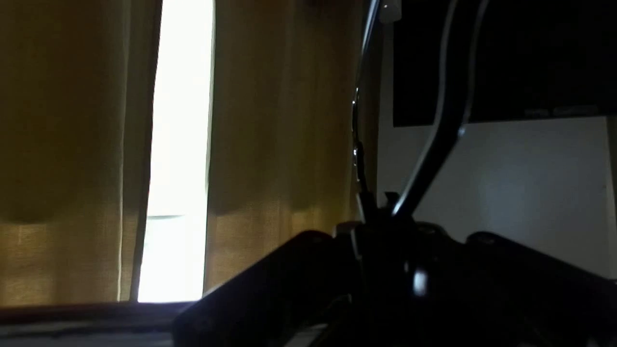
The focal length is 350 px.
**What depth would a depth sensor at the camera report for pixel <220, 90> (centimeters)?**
about 114 centimetres

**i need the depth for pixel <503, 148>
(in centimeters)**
about 162 centimetres

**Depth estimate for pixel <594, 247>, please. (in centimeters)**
about 144 centimetres

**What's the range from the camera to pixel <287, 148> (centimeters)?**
about 129 centimetres

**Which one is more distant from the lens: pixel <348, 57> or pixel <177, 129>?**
pixel <348, 57>

